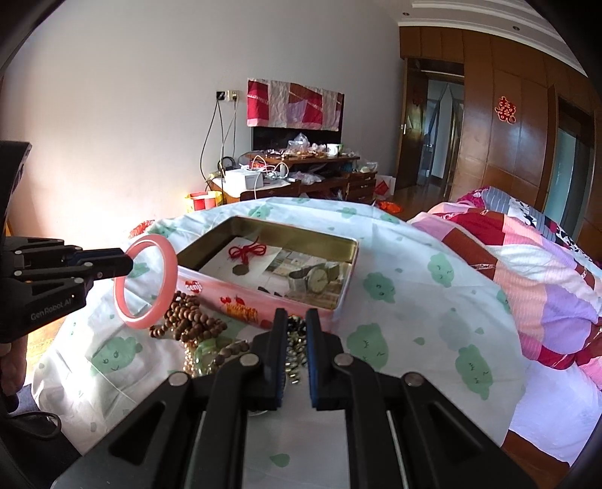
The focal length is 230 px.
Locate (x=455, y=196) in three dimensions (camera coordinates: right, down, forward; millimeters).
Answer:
(2136, -788, 2419)

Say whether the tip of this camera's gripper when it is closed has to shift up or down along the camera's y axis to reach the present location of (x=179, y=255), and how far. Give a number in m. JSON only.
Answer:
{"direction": "up", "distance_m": 0.037}

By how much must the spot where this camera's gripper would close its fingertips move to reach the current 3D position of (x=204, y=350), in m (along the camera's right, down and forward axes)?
(-0.074, 0.040, 0.039)

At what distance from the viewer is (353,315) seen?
24.5cm

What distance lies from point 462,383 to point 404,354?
0.07 meters

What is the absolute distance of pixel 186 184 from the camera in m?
1.44

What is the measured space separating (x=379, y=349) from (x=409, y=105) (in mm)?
3496

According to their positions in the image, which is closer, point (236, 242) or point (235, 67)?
point (236, 242)

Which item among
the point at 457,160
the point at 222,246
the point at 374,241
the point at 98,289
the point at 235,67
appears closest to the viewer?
the point at 98,289

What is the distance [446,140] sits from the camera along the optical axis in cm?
344.8

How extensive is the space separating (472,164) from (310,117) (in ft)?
6.98

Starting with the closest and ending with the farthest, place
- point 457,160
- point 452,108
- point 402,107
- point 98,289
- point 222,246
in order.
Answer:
point 98,289, point 222,246, point 457,160, point 402,107, point 452,108

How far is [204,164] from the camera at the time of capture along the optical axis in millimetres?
1447

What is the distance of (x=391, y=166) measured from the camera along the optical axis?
2.83 metres

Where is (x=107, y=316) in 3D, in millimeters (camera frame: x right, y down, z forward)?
(-217, 70, 197)

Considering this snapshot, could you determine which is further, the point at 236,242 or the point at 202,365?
the point at 236,242

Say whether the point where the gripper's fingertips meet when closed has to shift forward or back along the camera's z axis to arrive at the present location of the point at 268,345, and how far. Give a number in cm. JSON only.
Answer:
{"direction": "back", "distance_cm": 4.2}

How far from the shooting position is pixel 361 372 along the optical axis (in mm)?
71

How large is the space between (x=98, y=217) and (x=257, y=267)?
150.6 cm

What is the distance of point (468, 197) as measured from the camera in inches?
40.72

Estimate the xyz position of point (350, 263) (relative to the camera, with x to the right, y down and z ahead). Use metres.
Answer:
(0.080, 0.011, 0.321)

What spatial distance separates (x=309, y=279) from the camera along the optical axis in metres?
0.26

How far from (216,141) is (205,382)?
1672mm

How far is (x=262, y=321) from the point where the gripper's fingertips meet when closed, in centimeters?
9.9

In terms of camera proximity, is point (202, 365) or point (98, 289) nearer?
point (202, 365)

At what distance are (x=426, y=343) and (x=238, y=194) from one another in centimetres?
124.4

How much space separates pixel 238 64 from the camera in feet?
3.92
